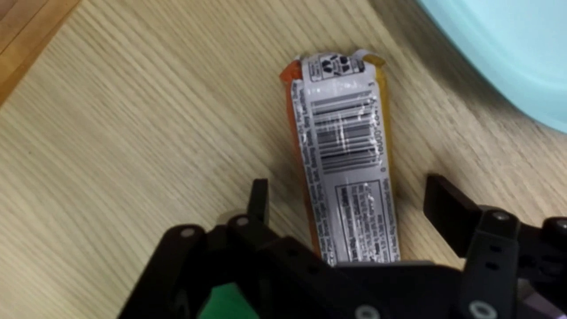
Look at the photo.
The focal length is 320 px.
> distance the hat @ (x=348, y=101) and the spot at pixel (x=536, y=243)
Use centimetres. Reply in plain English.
I don't see any hat in this image.
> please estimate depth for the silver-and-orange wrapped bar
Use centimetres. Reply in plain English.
Estimated at 13.7 centimetres.
